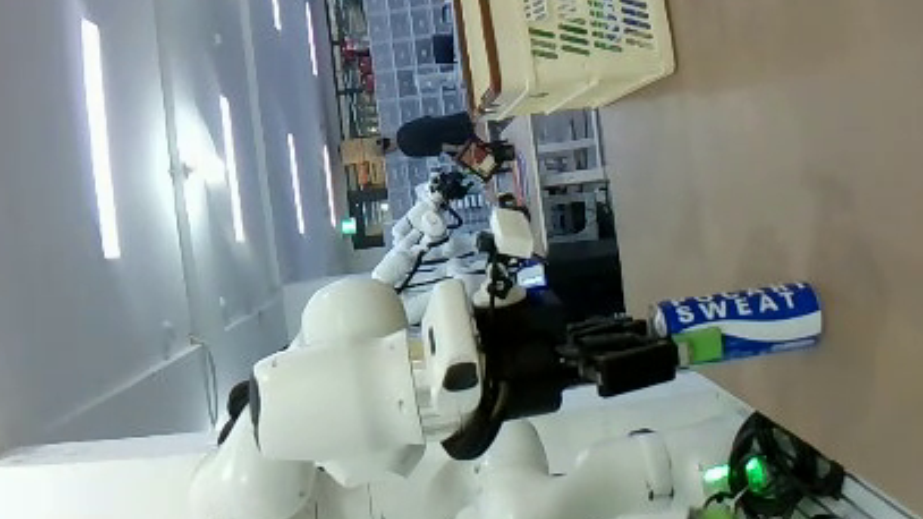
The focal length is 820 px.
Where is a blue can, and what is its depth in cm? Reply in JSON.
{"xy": [758, 318], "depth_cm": 55.5}
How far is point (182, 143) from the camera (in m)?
4.398
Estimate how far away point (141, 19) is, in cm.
410.7
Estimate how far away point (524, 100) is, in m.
0.893
